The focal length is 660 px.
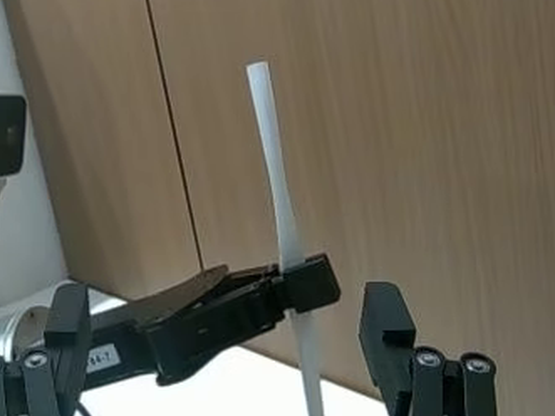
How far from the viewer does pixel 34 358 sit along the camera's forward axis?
0.480ft

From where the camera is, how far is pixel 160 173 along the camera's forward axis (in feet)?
2.457

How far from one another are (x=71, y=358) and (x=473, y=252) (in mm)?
385

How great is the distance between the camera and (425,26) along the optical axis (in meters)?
0.452

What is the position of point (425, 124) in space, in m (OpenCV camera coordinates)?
(0.103, -0.059, 0.481)

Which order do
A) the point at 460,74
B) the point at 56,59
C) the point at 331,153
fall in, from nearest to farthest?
the point at 460,74, the point at 331,153, the point at 56,59

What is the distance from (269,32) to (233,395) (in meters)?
0.345

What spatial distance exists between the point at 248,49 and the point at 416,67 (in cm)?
16.8

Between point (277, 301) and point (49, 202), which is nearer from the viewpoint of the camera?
point (277, 301)

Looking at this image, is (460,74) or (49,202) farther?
(49,202)

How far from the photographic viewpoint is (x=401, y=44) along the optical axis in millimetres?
470

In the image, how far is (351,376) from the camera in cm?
62.8

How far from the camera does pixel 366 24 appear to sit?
48.4 cm

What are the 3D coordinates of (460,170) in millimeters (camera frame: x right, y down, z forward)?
(124, -27, 473)

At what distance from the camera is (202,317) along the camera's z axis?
0.265 metres

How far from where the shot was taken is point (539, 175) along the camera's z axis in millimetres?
436

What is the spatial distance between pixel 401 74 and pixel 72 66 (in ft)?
1.612

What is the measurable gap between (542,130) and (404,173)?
0.110 meters

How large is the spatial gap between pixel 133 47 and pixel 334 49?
28.4cm

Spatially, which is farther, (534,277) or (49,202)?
(49,202)

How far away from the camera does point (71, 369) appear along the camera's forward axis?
0.150m

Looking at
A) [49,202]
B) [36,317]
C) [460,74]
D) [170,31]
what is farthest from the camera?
[49,202]

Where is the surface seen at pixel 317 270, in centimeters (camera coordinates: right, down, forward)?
(1.5, 2.5, 27.5)
